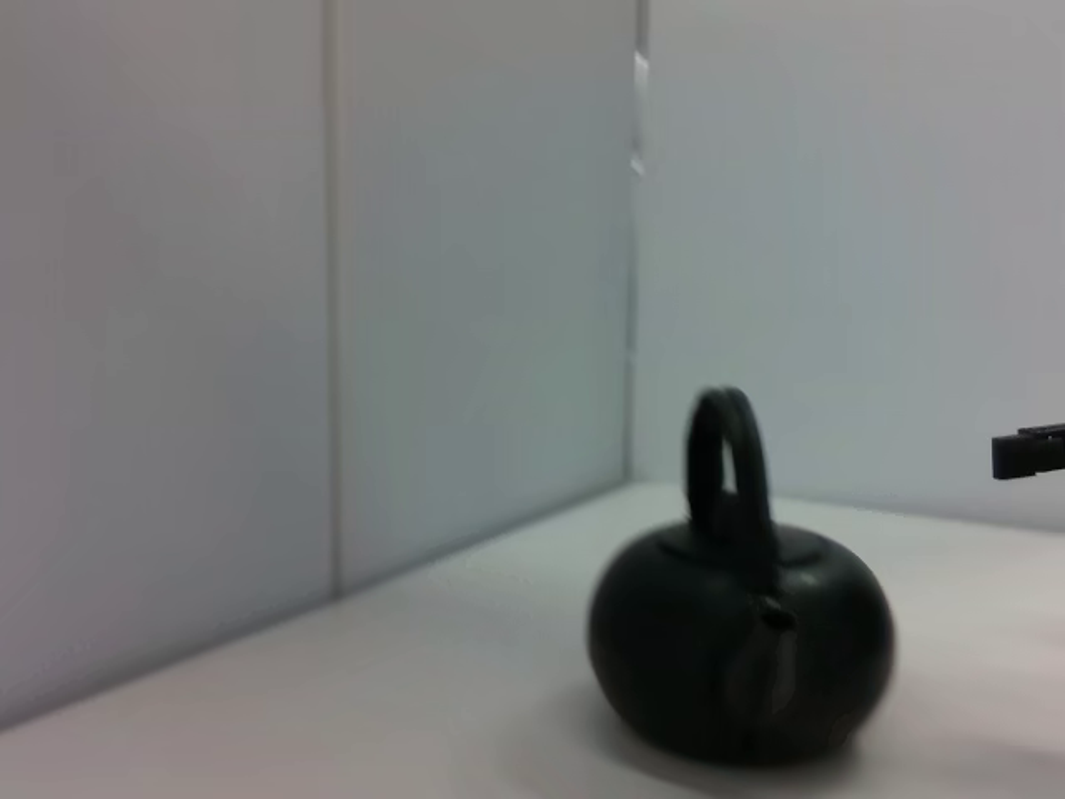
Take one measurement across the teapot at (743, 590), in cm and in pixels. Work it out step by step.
True span ≈ 11.7 cm
Edges: (603, 691), (820, 535)
Apparent span = √((820 - 603)² + (691 - 535)²) = 267 px
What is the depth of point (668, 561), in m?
0.428
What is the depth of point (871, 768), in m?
0.437
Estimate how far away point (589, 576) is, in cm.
71.4
